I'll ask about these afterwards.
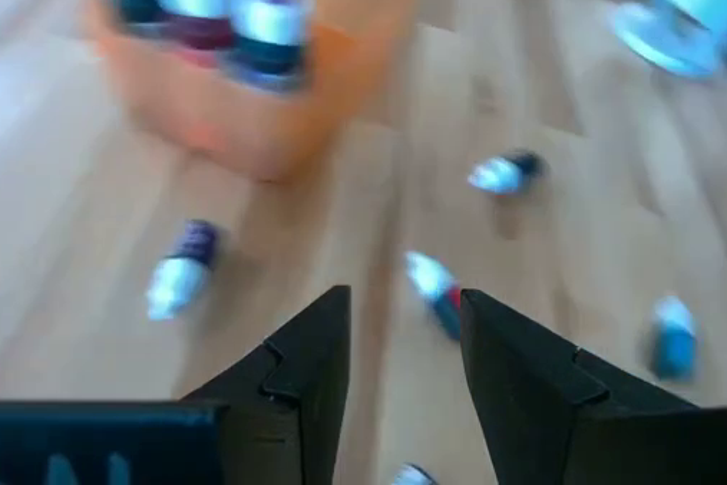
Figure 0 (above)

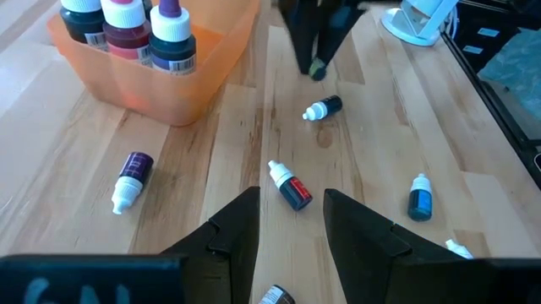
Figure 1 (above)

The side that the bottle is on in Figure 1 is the left.
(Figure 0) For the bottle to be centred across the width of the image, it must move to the right.
